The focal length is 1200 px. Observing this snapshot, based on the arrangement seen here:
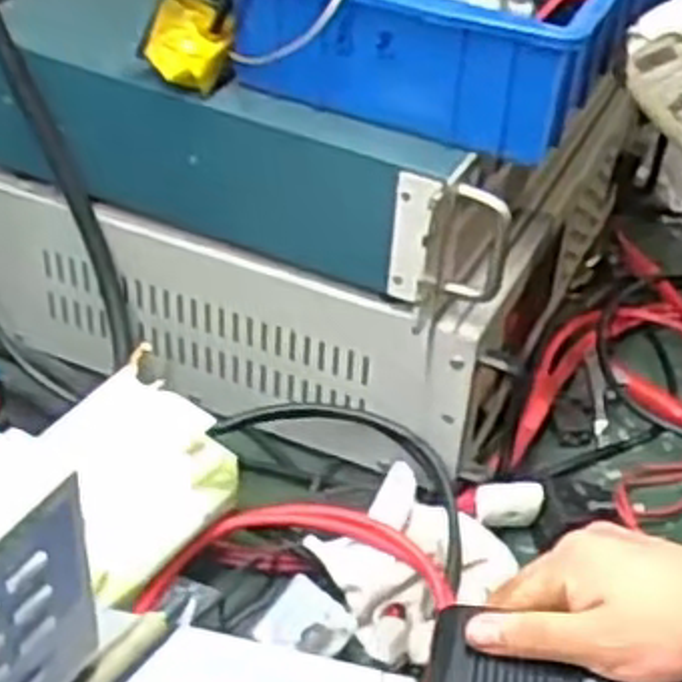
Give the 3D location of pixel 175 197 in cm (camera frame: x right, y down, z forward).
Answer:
(-10.4, -9.1, 77.6)

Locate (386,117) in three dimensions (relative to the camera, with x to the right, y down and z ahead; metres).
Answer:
(0.026, -0.128, 0.691)

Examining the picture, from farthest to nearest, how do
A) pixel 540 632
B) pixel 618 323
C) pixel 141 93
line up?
1. pixel 618 323
2. pixel 141 93
3. pixel 540 632

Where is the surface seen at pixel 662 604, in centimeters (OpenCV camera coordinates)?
(14.5, 11.9, 52.6)

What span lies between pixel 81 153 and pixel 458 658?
408 millimetres

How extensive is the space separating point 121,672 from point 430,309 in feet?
1.145

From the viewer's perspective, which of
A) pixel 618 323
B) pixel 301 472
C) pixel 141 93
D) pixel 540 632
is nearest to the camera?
pixel 540 632

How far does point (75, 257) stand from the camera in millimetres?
825

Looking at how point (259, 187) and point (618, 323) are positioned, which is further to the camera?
point (618, 323)

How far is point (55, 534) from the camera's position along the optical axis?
0.351 meters

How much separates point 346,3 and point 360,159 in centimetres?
8.5

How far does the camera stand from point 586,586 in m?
0.547

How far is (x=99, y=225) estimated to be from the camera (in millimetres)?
796

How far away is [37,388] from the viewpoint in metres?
0.820

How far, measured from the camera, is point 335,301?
741 millimetres

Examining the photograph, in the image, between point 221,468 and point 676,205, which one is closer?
point 221,468

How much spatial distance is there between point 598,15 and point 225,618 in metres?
0.394

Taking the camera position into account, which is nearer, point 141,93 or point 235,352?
point 141,93

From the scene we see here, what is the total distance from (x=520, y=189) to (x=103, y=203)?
277mm

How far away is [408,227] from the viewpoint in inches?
26.45

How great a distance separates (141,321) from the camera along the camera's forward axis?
2.720 feet

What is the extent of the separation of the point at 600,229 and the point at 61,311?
0.455 m

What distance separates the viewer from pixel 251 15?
69.2cm
